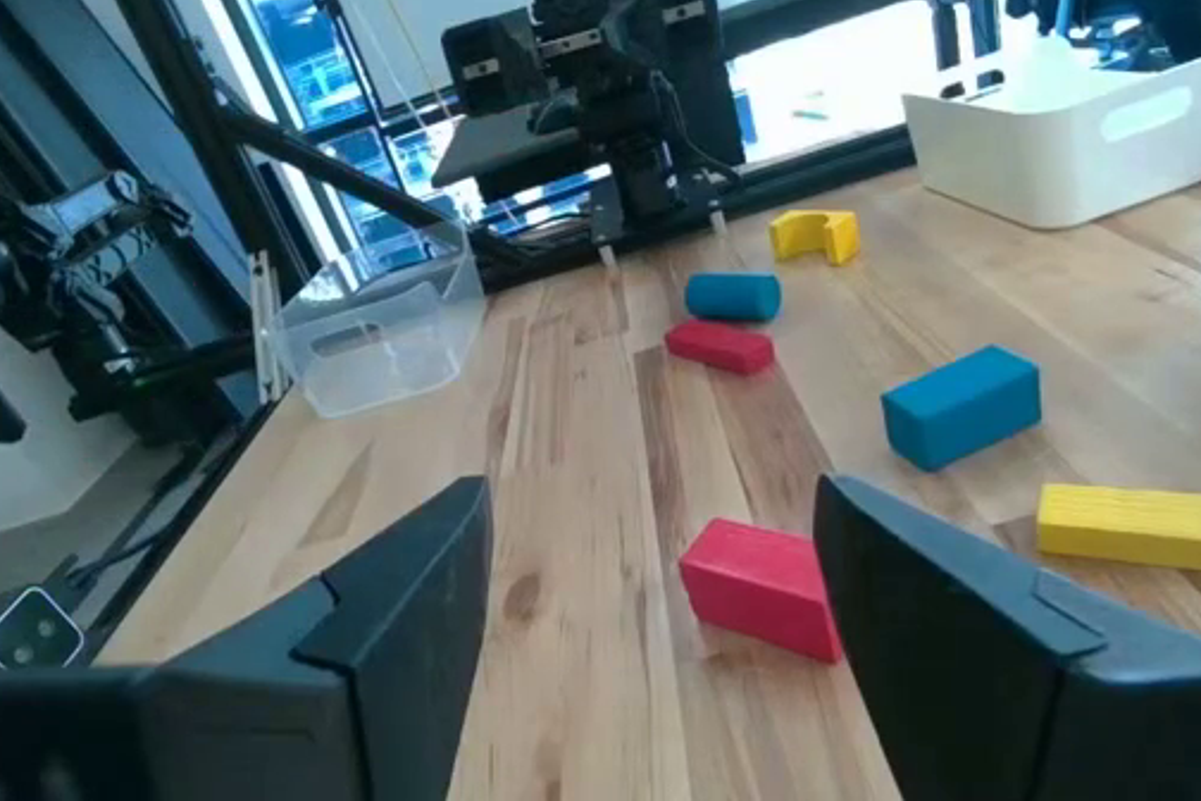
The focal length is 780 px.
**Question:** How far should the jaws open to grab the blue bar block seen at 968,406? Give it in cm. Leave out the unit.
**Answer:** 3.9

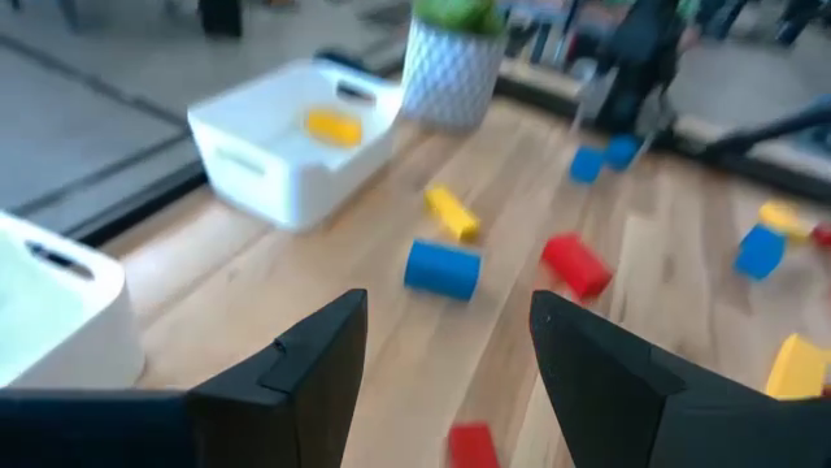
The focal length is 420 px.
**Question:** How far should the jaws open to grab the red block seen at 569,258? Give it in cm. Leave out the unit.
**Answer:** 3.7

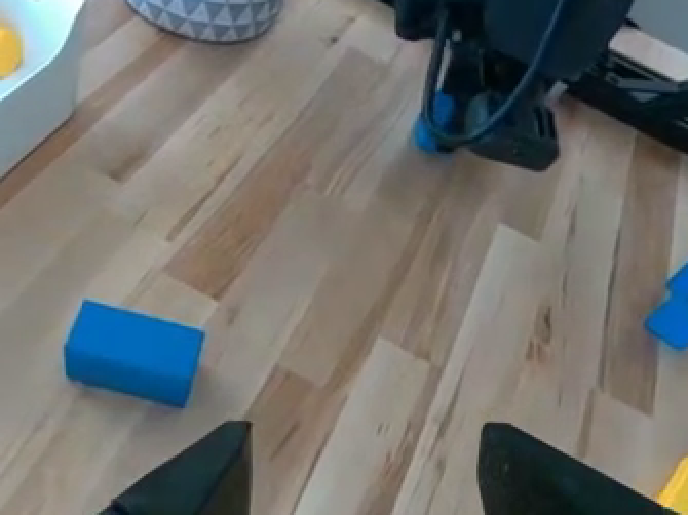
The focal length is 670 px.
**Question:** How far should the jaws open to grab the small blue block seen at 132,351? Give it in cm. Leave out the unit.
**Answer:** 3.8

